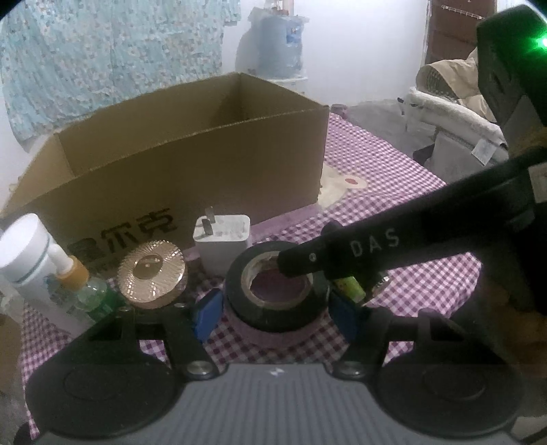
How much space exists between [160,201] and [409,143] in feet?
2.588

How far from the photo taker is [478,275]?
21.5cm

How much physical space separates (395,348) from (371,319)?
11.3cm

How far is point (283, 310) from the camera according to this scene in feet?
0.453

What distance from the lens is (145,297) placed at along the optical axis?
0.521ft

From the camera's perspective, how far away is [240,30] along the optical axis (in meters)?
1.212

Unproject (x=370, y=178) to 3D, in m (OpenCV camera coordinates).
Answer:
(0.139, -0.071, 0.342)

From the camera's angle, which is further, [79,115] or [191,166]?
[79,115]

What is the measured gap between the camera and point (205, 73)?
127.4cm

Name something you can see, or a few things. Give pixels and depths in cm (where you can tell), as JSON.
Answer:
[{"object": "purple-and-white checked cloth", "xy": [393, 192], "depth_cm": 32.4}, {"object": "white bottle", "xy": [27, 253]}, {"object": "open cardboard box", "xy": [191, 164], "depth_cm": 18.9}, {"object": "small spray bottle", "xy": [74, 277], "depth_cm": 12.5}]

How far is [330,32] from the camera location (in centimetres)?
142.8

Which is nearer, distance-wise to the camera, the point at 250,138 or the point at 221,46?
the point at 250,138

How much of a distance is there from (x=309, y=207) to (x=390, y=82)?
2.560 metres

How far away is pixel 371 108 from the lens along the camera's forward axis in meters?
2.041

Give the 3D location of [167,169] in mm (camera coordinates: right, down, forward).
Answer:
(-82, -45, 180)

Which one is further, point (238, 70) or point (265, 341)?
point (238, 70)

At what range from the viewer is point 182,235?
0.230 meters

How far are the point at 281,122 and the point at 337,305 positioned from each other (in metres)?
0.156
